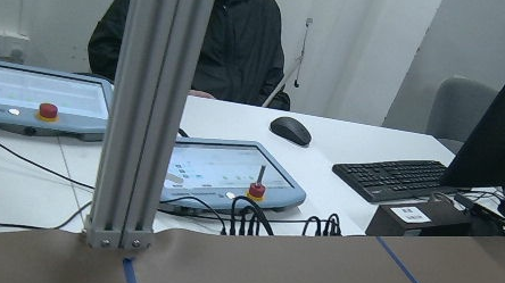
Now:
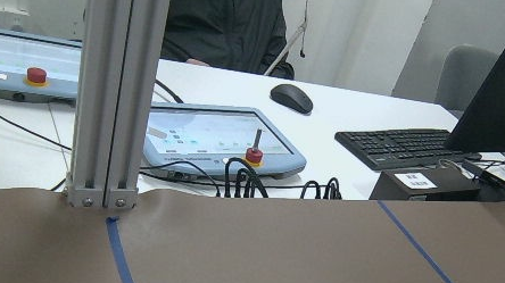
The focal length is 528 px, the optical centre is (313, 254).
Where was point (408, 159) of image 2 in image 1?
[403, 191]
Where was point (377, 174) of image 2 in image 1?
[373, 207]
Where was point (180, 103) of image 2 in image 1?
[185, 138]
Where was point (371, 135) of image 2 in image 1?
[367, 167]
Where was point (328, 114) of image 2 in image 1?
[325, 146]
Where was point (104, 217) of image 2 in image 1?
[120, 257]
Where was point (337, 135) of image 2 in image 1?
[334, 168]
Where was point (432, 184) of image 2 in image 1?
[427, 218]
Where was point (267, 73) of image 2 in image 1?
[266, 104]
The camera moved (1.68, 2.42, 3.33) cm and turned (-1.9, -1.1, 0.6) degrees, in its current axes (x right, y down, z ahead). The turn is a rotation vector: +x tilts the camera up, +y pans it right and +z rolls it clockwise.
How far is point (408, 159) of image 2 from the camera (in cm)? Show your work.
Match in image 1: (403, 191)
Lens distortion: small
Corrected for the turn = (403, 191) rotated by (1.9, 1.1, -0.6) degrees = (413, 172)
Disparity in y = 172 - 159 = 13 px
Pixels from centre = 172 - 254 = -82 px
Depth = (focal length * move down - pixels from centre * move ahead) / disparity = (528 * 2.42 - (-82) * 3.33) / 13 = (1277.76 - (-273.06)) / 13 = 1550.82 / 13 = 119.3 cm
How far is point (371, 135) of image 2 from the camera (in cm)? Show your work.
Match in image 1: (367, 167)
Lens distortion: small
Corrected for the turn = (367, 167) rotated by (1.9, 1.1, -0.6) degrees = (377, 148)
Disparity in y = 148 - 135 = 13 px
Pixels from centre = 148 - 254 = -106 px
Depth = (focal length * move down - pixels from centre * move ahead) / disparity = (528 * 2.42 - (-106) * 3.33) / 13 = (1277.76 - (-352.98)) / 13 = 1630.74 / 13 = 125.4 cm
